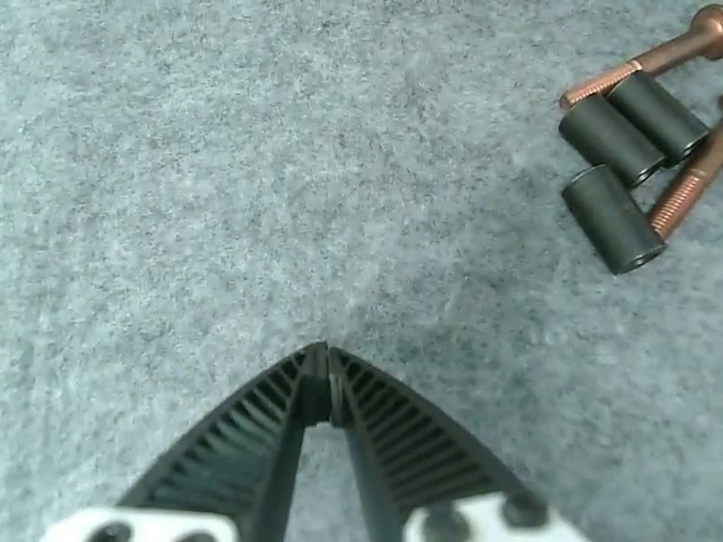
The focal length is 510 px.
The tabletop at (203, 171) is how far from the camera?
7.7 inches.
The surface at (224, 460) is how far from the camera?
3.5 inches.
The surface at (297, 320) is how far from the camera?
6.8 inches.
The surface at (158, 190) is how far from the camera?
7.6 inches.
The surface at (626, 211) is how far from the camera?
6.5 inches.
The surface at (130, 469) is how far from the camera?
6.2 inches.
